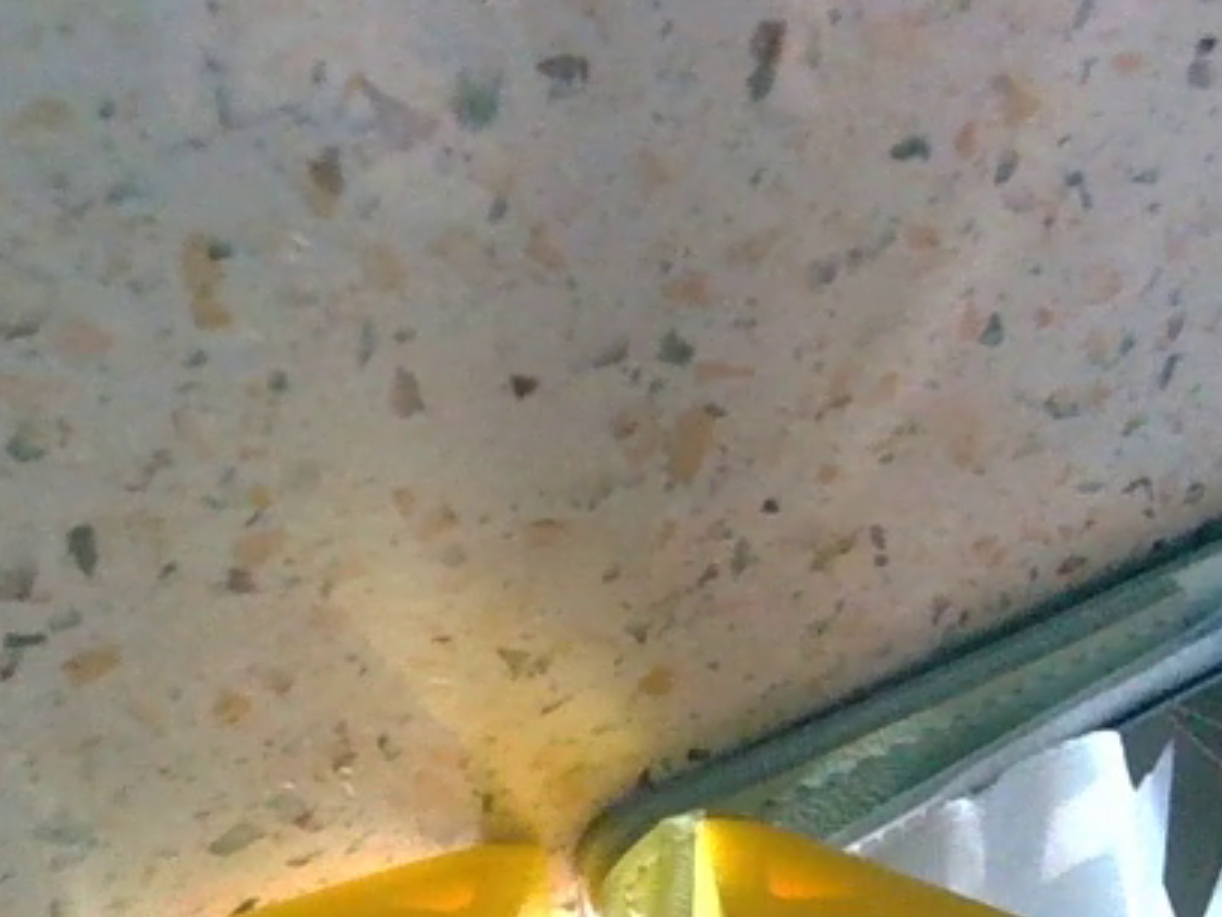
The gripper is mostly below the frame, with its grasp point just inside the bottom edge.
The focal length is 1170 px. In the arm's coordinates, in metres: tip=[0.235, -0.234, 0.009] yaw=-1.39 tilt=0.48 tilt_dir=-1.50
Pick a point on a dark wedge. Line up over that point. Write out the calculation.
Dark wedge: at (1217, 765)
Where the gripper would land: (617, 876)
Gap right in the picture ≈ 0.060 m
Gap up in the picture ≈ -0.007 m (as if seen from straight overhead; perspective puts the point's pixel above the landing spot)
Picture right, in the arm's axes = (cos(yaw), sin(yaw)) = (cos(-1.39), sin(-1.39)) = (0.180, -0.984)
Picture up, in the arm's axes = (-sin(yaw), cos(yaw)) = (0.984, 0.180)
Move = gap right × picture right + gap up × picture up = 0.060 × (0.180, -0.984) + (-0.007) × (0.984, 0.180) = (0.004, -0.060) m
New position = tip + move = (0.235, -0.234) + (0.004, -0.060) = (0.239, -0.294) m
Distance to move = √(0.004² + (-0.060)²) = 0.060 m
Lined up before moving (within 0.02 m)? 0.060 ≥ 0.02, so no
